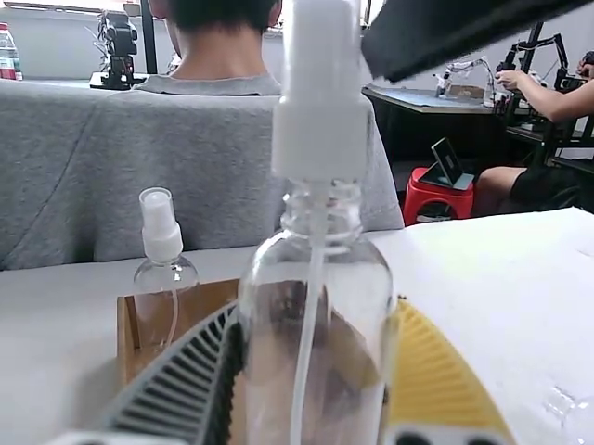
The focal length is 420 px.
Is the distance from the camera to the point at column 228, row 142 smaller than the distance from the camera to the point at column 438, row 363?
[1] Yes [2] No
[2]
